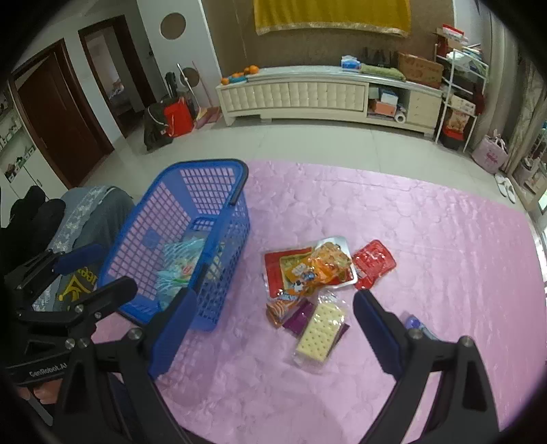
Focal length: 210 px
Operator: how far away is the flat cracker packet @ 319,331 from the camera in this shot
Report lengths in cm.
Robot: 25.1
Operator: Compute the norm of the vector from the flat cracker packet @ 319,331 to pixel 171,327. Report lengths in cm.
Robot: 22.2
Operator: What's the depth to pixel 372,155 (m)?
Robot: 1.136
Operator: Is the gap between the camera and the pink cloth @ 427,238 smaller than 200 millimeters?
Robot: No
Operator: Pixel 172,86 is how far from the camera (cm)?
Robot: 146.8
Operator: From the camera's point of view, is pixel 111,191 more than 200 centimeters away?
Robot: No
